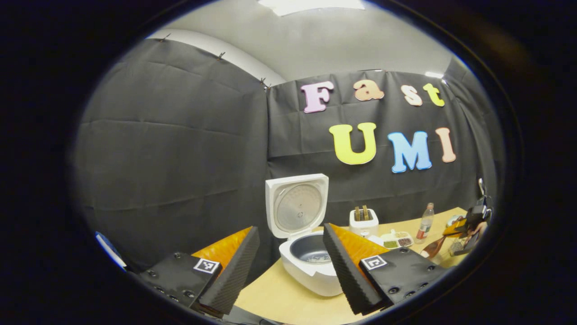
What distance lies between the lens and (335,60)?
2.04 m

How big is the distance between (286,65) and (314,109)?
228.8cm

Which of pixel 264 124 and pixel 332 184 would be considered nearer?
pixel 332 184

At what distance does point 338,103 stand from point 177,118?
113.3 cm

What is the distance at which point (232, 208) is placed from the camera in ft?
2.67

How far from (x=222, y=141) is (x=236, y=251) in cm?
86.4

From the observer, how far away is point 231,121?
91.1 cm

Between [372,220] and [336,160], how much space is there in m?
0.56

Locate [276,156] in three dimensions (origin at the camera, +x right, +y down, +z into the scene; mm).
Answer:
(-108, -71, 1200)

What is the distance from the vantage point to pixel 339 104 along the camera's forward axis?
1.03 m

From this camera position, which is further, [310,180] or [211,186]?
[211,186]

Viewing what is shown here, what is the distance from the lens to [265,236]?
1002 millimetres

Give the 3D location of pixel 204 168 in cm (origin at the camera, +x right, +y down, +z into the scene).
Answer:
(-45.6, 2.9, 68.2)

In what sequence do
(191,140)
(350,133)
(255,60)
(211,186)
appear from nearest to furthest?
1. (191,140)
2. (211,186)
3. (350,133)
4. (255,60)

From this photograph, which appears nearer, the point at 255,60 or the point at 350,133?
the point at 350,133

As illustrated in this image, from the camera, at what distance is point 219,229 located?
684 mm

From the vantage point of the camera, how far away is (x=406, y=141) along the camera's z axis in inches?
30.42

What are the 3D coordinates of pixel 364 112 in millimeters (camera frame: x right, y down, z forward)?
(579, -446, 930)

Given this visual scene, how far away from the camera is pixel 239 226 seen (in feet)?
2.69

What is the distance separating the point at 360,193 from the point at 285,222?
25.61 inches

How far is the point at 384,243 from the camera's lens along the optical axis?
496mm

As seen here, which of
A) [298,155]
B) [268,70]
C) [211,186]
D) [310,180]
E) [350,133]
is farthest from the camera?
[268,70]

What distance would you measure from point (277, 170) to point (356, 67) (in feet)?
9.33
